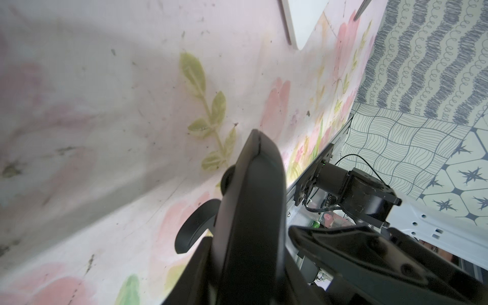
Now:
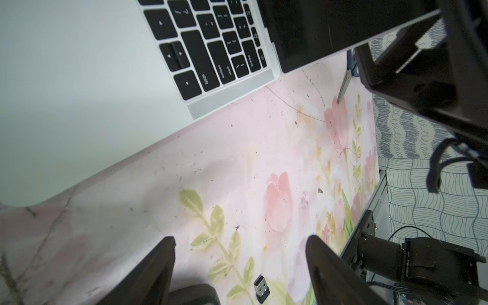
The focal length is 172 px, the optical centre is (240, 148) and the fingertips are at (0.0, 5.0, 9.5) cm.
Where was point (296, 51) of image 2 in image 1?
out of view
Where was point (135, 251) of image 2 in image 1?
[122, 115]
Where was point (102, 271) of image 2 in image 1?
[75, 128]
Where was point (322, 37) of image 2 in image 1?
out of view
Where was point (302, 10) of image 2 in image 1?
out of view
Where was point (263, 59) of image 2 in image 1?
out of view
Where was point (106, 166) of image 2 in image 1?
out of view
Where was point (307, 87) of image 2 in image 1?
out of view
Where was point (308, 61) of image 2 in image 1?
out of view
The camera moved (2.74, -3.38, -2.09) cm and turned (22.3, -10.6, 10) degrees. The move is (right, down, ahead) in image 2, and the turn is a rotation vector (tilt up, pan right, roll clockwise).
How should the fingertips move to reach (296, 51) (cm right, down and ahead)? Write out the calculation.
Same point in image 1: out of view, so can't triangulate
Depth by eye ≈ 17.7 cm
Right of the camera ≈ 5.8 cm
Down from the camera ≈ -9.4 cm
Offset = (right, down, depth) - fingertips = (5.8, -9.4, 17.7) - (0.0, 5.0, 9.5) = (5.8, -14.4, 8.2) cm
Between the fingers? no
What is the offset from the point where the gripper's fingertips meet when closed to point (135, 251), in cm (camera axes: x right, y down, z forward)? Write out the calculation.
Same point in image 1: (122, 115)
Lens distortion: small, but non-square pixels can throw off triangulation
Depth by eye ≈ 10.9 cm
Right of the camera ≈ -6.7 cm
Down from the camera ≈ 6.1 cm
Offset = (right, down, depth) - fingertips = (-6.7, 6.1, 10.9) - (0.0, 5.0, 9.5) = (-6.7, 1.1, 1.4) cm
Between the fingers? no
